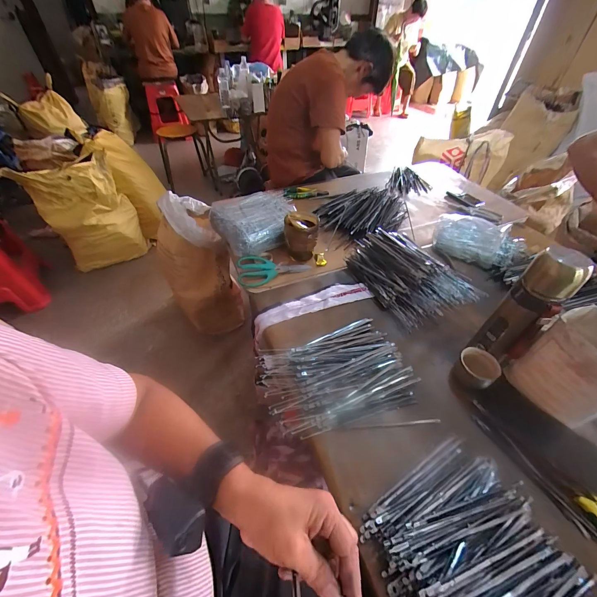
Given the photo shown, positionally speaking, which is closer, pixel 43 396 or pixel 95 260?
pixel 43 396

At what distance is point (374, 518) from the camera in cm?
36.9

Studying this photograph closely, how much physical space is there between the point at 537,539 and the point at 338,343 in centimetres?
36.3

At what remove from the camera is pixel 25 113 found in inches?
70.83

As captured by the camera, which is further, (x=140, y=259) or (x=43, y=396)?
(x=140, y=259)

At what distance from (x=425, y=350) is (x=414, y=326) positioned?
0.057 metres

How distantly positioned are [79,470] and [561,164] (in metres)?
1.897

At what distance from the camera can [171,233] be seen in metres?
1.054

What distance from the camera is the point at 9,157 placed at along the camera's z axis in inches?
74.18

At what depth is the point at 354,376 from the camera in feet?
1.636

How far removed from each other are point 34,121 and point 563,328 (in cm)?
279.0

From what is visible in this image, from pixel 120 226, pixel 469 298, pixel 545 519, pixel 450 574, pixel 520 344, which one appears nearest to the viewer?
pixel 450 574

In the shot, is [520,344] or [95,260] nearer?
[520,344]

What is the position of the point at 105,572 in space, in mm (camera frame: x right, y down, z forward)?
(-141, 200, 205)

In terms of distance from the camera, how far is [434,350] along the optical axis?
0.569 meters

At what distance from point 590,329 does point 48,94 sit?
299.7 cm

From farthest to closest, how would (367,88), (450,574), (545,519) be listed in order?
(367,88)
(545,519)
(450,574)

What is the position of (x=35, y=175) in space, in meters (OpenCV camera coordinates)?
(-1.090, -0.510, 1.168)

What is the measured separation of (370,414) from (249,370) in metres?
0.872

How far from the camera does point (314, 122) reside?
1.044 m

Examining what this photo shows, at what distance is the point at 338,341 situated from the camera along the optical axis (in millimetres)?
551

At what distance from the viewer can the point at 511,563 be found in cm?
33.0

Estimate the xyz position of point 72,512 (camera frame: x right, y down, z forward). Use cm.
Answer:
(-15.8, 14.9, 19.6)
